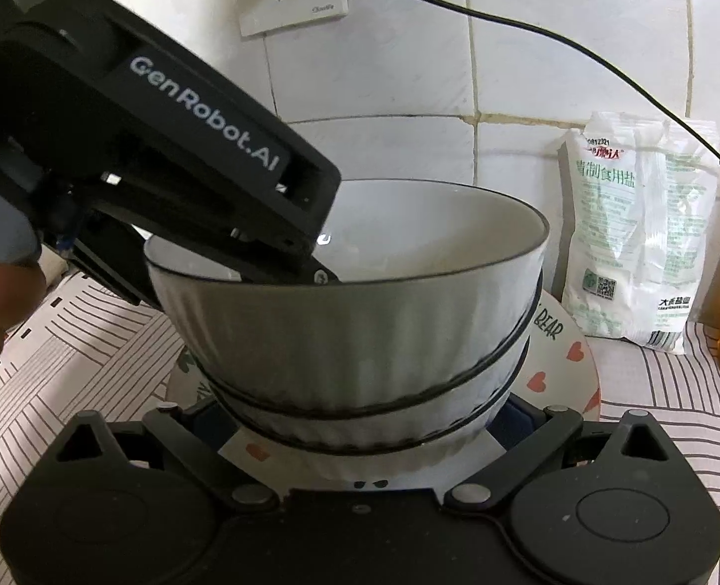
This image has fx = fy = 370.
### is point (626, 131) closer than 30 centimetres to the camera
Yes.

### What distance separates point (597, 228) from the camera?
18.3 centimetres or so.

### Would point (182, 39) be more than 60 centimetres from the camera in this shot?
No.

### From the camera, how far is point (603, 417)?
17.0 centimetres, roughly.

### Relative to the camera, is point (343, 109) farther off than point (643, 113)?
Yes.

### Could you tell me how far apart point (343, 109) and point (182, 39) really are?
17.4 centimetres

